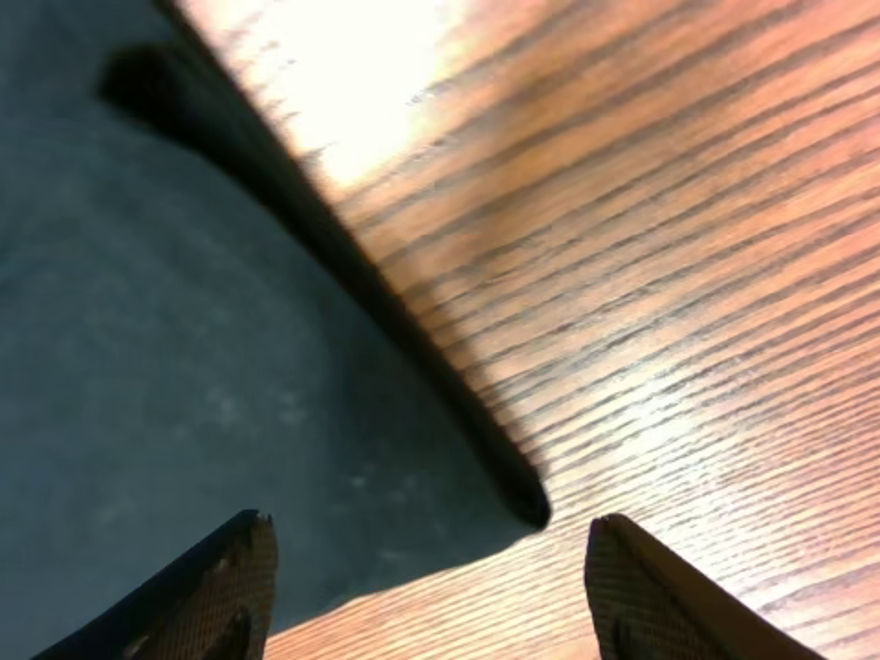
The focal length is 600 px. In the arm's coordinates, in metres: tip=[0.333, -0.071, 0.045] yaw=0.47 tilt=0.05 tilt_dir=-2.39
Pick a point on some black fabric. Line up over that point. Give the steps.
Black fabric: at (127, 378)
Going straight down, the gripper lands at: (441, 377)
Offset right in the picture ≈ -0.080 m
Offset up in the picture ≈ -0.004 m
Picture right, in the arm's axes = (cos(yaw), sin(yaw)) = (cos(0.47), sin(0.47)) = (0.892, 0.453)
Picture up, in the arm's axes = (-sin(yaw), cos(yaw)) = (-0.453, 0.892)
Move = offset right × picture right + offset up × picture up = -0.080 × (0.892, 0.453) + (-0.004) × (-0.453, 0.892) = (-0.070, -0.040) m
Target = tip + move = (0.333, -0.071) + (-0.070, -0.040) = (0.263, -0.111) m
Distance to move = √((-0.070)² + (-0.040)²) = 0.081 m
Lined up already (within 0.02 m)? 0.081 ≥ 0.02, so no
